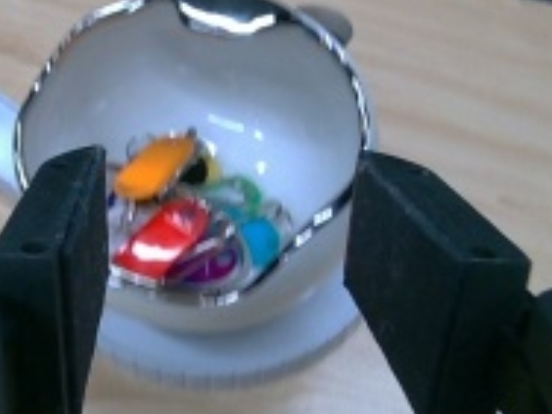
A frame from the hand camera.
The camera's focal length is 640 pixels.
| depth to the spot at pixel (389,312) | 9.4 centimeters |
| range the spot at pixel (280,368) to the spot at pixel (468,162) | 15.6 centimeters |
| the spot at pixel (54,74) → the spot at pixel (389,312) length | 19.1 centimeters |
